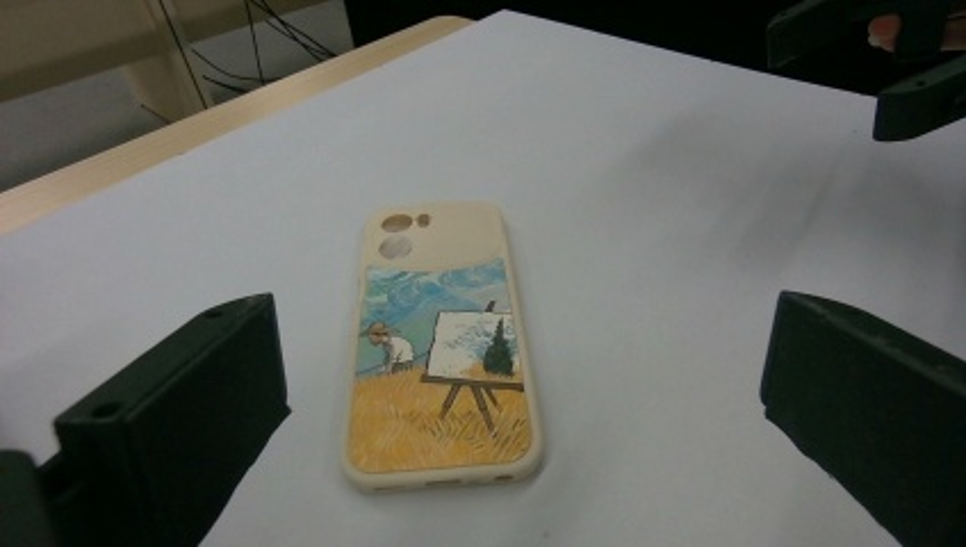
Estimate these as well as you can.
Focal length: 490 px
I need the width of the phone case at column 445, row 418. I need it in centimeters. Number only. 7.6
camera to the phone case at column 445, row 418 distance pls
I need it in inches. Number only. 7.6
